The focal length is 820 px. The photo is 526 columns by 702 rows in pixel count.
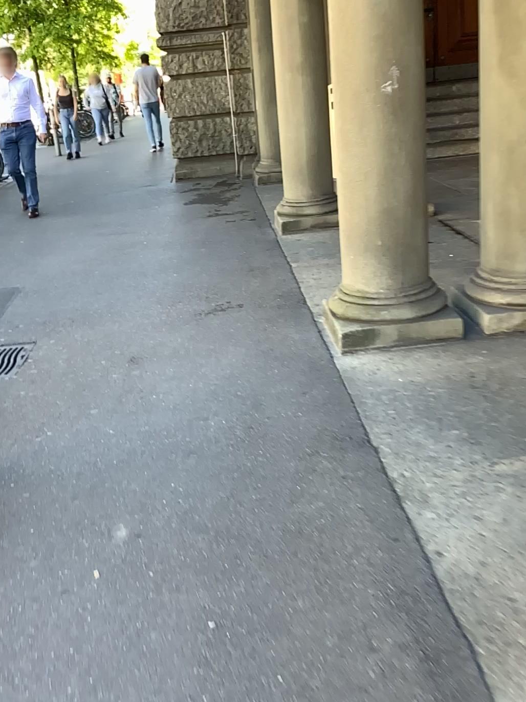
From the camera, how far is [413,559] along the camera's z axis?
2277 mm

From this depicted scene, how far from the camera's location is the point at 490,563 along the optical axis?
7.31 ft

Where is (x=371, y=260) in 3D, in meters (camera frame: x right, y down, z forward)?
(0.51, -0.43, 3.85)

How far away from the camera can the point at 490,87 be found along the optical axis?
376cm

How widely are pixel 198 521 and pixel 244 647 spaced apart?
0.62 metres

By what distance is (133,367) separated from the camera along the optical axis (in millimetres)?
4030

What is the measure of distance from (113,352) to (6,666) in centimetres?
239

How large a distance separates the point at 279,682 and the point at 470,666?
0.43 meters

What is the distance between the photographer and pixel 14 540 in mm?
2575

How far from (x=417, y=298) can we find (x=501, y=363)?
1.88 ft

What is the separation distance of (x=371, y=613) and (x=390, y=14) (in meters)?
2.56

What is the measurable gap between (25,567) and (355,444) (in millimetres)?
1207

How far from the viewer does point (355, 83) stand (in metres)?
3.56

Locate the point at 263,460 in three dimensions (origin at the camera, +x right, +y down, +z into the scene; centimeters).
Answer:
(0, 39, 294)

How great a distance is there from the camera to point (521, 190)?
12.4ft

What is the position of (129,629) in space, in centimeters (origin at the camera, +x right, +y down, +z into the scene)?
(-34, 71, 212)

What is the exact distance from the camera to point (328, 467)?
9.30ft

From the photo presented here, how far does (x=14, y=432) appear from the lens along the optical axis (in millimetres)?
3427
